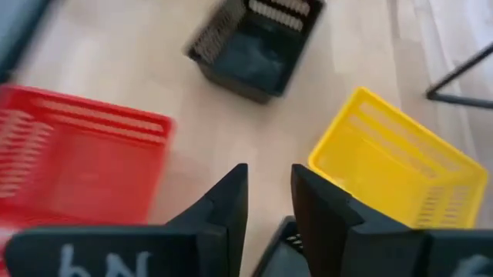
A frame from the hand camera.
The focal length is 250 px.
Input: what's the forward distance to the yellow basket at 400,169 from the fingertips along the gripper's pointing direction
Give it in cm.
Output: Roughly 17.1 centimeters
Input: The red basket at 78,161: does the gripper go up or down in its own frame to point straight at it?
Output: Down
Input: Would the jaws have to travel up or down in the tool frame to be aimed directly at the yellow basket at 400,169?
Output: Down
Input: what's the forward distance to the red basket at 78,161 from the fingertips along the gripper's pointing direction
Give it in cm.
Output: Roughly 13.4 centimeters
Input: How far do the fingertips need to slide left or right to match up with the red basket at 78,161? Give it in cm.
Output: Left 18.4 centimeters
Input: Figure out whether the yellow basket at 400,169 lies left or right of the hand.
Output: Right
